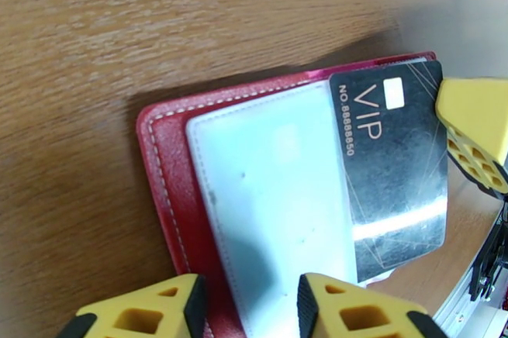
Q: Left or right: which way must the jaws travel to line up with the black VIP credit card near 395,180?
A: I'd say right.
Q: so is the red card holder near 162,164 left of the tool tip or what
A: yes
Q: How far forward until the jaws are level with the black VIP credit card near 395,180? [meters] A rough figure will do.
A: 0.04 meters from the fingertips.
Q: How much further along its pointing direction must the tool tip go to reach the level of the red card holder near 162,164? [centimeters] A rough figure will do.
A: Approx. 1 centimeter.
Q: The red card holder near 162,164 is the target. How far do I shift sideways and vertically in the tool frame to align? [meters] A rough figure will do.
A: It's 0.03 meters to the left and 0.04 meters up in the gripper's frame.
